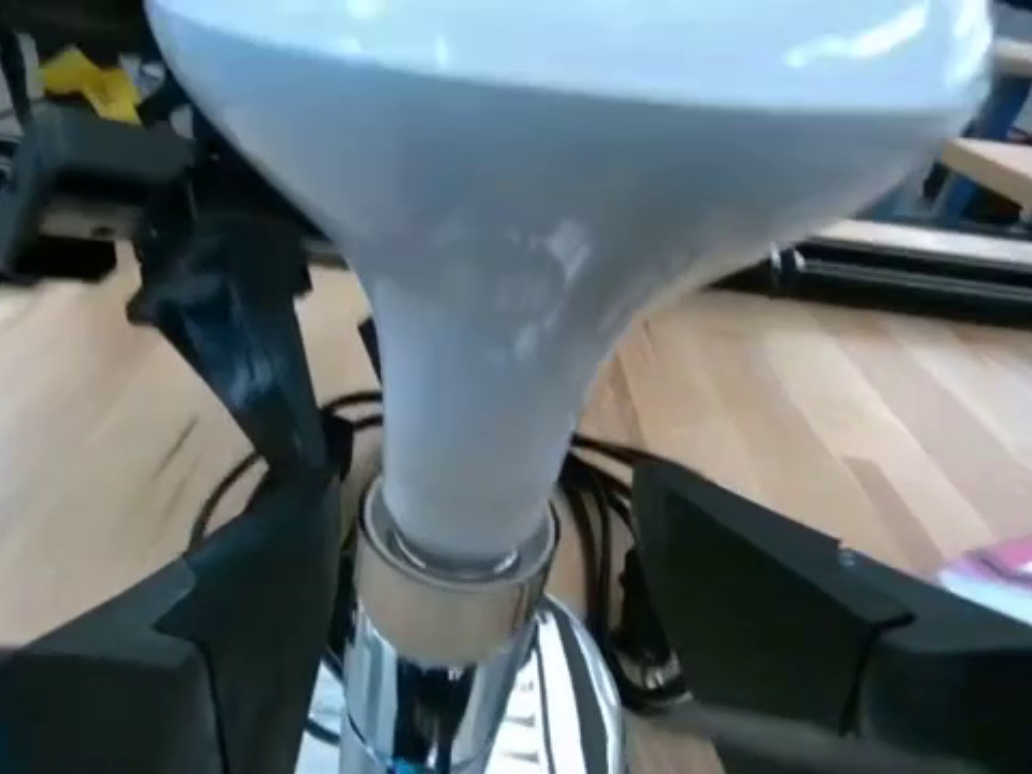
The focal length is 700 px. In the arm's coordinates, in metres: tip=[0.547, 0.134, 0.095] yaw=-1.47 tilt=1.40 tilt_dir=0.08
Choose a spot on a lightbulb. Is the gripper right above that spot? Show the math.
Lightbulb: at (555, 216)
Spot straight below the gripper: (450, 734)
Offset right in the picture: about -0.006 m (measured in the arm's xy plane; from this camera angle, the point appears right of the landing spot)
Offset up in the picture: about -0.027 m (measured in the arm's xy plane; from this camera angle, the point appears above the landing spot)
Picture right, in the arm's axes = (cos(yaw), sin(yaw)) = (cos(-1.47), sin(-1.47)) = (0.101, -0.995)
Picture up, in the arm's axes = (-sin(yaw), cos(yaw)) = (0.995, 0.101)
Move = offset right * picture right + offset up * picture up = -0.006 * (0.101, -0.995) + (-0.027) * (0.995, 0.101) = (-0.027, 0.003) m
Target = tip + move = (0.547, 0.134) + (-0.027, 0.003) = (0.520, 0.137) m
Distance to move = sqrt((-0.027)^2 + 0.003^2) = 0.027 m
Lined up (within 0.02 m)? 0.027 >= 0.02, so no
